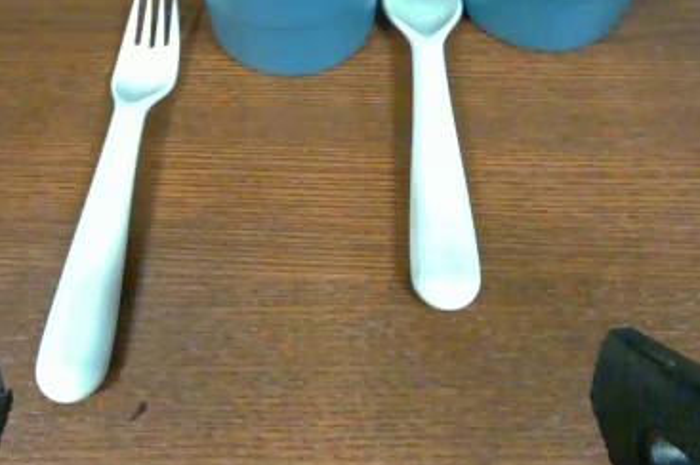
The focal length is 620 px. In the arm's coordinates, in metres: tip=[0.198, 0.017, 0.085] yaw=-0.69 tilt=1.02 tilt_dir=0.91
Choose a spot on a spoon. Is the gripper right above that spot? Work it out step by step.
Spoon: pixel (424, 4)
Going straight down, the gripper lands at: (314, 444)
Gap right in the picture ≈ 0.045 m
Gap up in the picture ≈ 0.163 m
Picture right, in the arm's axes = (cos(yaw), sin(yaw)) = (cos(-0.69), sin(-0.69)) = (0.771, -0.637)
Picture up, in the arm's axes = (-sin(yaw), cos(yaw)) = (0.637, 0.771)
Move = gap right · picture right + gap up · picture up = 0.045 · (0.771, -0.637) + 0.163 · (0.637, 0.771) = (0.139, 0.097) m
Target = tip + move = (0.198, 0.017) + (0.139, 0.097) = (0.337, 0.114) m
Length of the move = √(0.139² + 0.097²) = 0.169 m
Lined up (within 0.02 m)? 0.169 ≥ 0.02, so no
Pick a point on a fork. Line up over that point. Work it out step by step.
Fork: pixel (81, 326)
Going straight down, the gripper lands at: (314, 444)
Gap right in the picture ≈ -0.071 m
Gap up in the picture ≈ 0.031 m
Picture right, in the arm's axes = (cos(yaw), sin(yaw)) = (cos(-0.69), sin(-0.69)) = (0.771, -0.637)
Picture up, in the arm's axes = (-sin(yaw), cos(yaw)) = (0.637, 0.771)
Move = gap right · picture right + gap up · picture up = -0.071 · (0.771, -0.637) + 0.031 · (0.637, 0.771) = (-0.035, 0.069) m
Target = tip + move = (0.198, 0.017) + (-0.035, 0.069) = (0.163, 0.086) m
Length of the move = √((-0.035)² + 0.069²) = 0.077 m
Already lined up (within 0.02 m)? 0.077 ≥ 0.02, so no
